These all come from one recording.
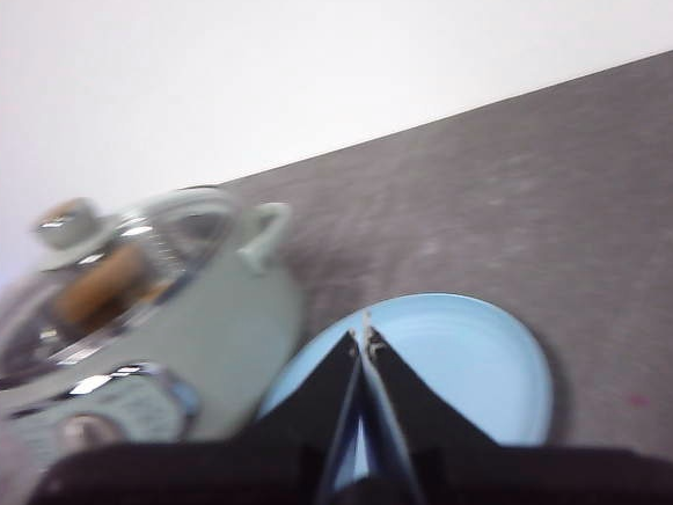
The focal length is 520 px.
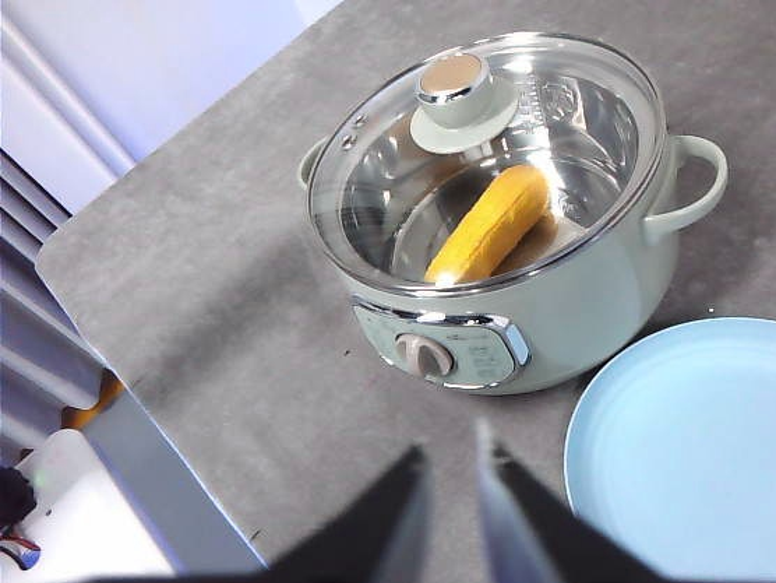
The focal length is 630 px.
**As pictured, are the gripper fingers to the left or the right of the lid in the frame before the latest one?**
right

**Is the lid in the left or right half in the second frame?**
right

